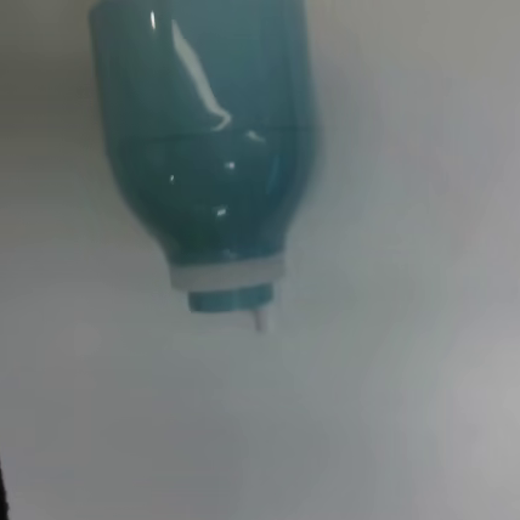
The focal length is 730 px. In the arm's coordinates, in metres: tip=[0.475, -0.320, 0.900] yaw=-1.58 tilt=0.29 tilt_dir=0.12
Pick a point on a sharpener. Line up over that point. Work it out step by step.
Sharpener: pixel (212, 135)
Spot straight below the gripper: (331, 331)
Error right in the image ≈ -0.031 m
Error up in the image ≈ 0.065 m
Image right, in the arm's axes = (cos(yaw), sin(yaw)) = (cos(-1.58), sin(-1.58)) = (-0.009, -1.000)
Image up, in the arm's axes = (-sin(yaw), cos(yaw)) = (1.000, -0.009)
Move = error right × image right + error up × image up = -0.031 × (-0.009, -1.000) + 0.065 × (1.000, -0.009) = (0.065, 0.030) m
Goal = tip + move = (0.475, -0.320) + (0.065, 0.030) = (0.540, -0.290) m
Distance to move = √(0.065² + 0.030²) = 0.072 m
Lined up before the move (within 0.02 m)? 0.072 ≥ 0.02, so no
